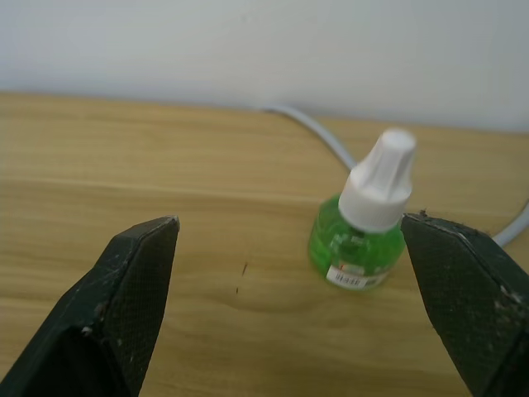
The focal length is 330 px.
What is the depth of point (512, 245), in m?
0.18
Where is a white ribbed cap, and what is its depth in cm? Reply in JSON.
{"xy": [377, 190], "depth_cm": 12.8}
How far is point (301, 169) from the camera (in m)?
0.23
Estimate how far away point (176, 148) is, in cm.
24.1
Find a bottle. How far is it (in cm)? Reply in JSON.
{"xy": [357, 243], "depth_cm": 14.2}
